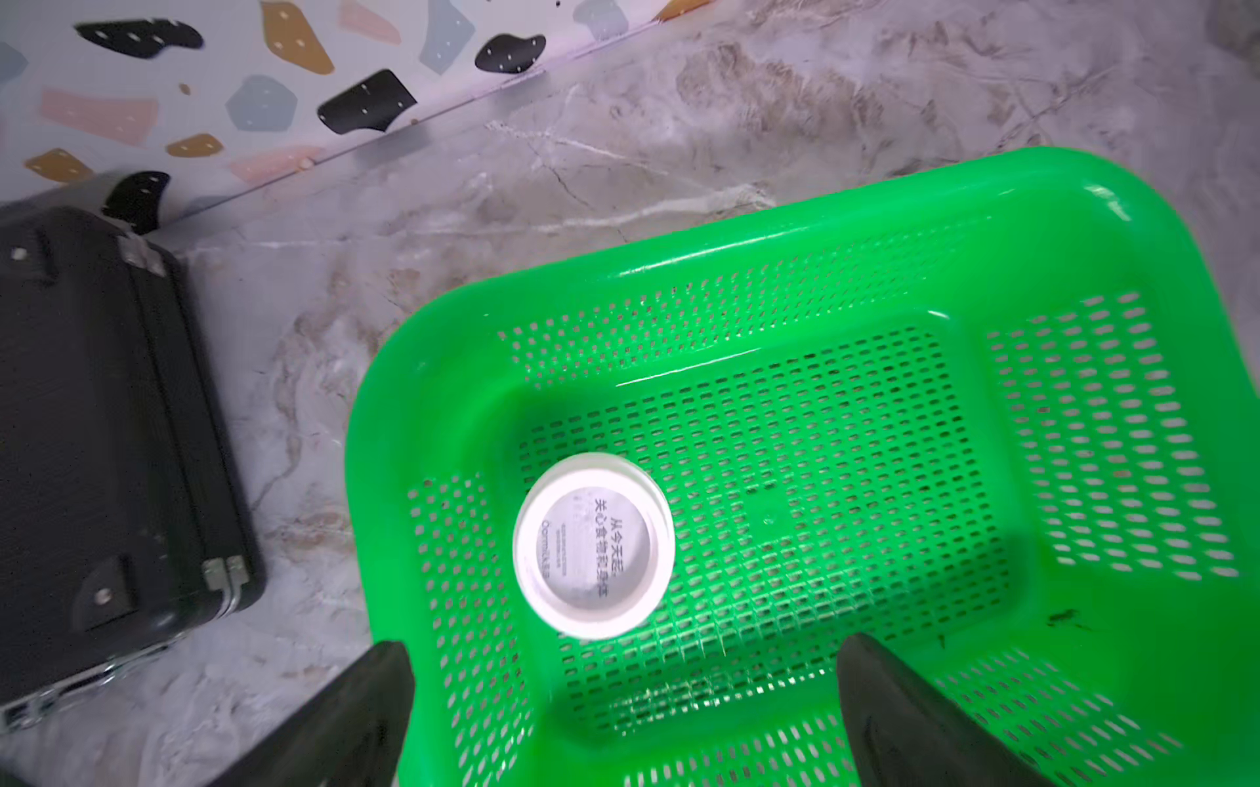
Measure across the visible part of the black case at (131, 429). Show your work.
Physical size ≈ 21.0 cm
Edge pixels: (131, 234), (131, 664)
Size in pixels = 664 - 234 = 430 px
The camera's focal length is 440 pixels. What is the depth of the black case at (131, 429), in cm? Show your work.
Distance = focal length · physical size / size in pixels = 440 · 21.0 / 430 = 21.5 cm
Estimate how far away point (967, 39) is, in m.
0.308
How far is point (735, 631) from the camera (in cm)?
25.4
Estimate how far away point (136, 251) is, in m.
0.244
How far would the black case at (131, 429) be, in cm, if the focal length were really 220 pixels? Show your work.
Distance = focal length · physical size / size in pixels = 220 · 21.0 / 430 = 10.7 cm
